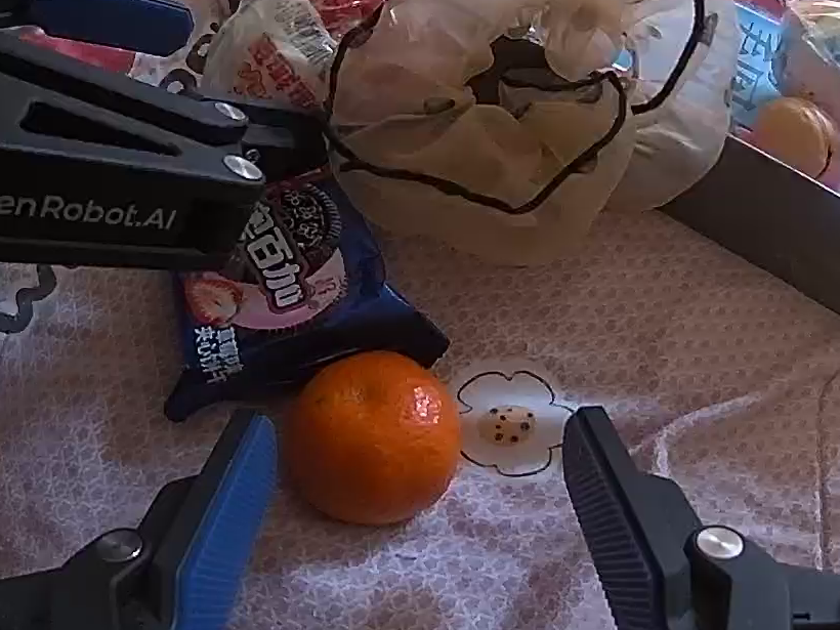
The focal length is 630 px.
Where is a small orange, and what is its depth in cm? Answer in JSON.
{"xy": [370, 436], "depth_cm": 12.4}
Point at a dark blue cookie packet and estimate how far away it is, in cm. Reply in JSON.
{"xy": [302, 293], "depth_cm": 14.3}
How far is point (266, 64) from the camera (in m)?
0.16
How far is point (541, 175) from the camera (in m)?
0.15
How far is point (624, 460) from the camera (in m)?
0.10
